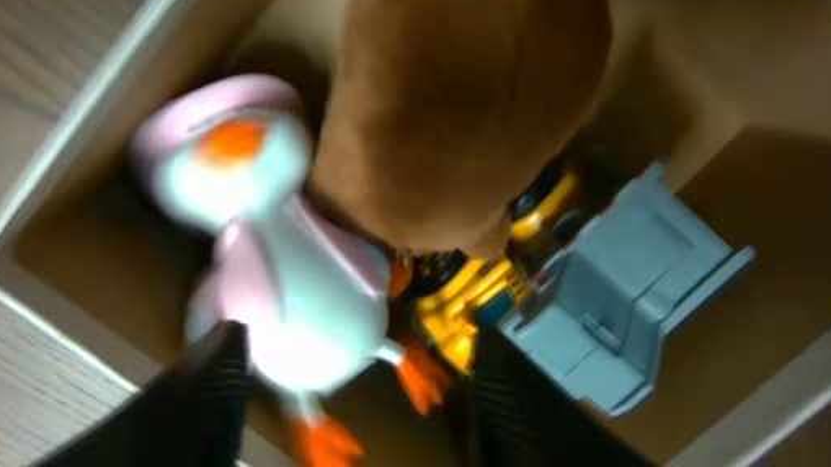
Query: Give the up/down error between the gripper's forward axis and the box at (743, 82), measured in the wrist camera view. (in cm)
Result: Up: 2.1 cm
Query: Determine the left-right offset of the plush toy at (297, 280) from the fingertips. (in cm)
Result: Left: 1.7 cm
Query: Along the gripper's pointing direction, how far is the fingertip plane from the plush toy at (297, 280), in cm?
Result: 5.8 cm
Query: What's the camera depth reading for the box at (743, 82), in cm?
Result: 19.0 cm
Query: what sideways move puts the gripper in line with the box at (743, 82), in cm?
Result: Right: 14.1 cm
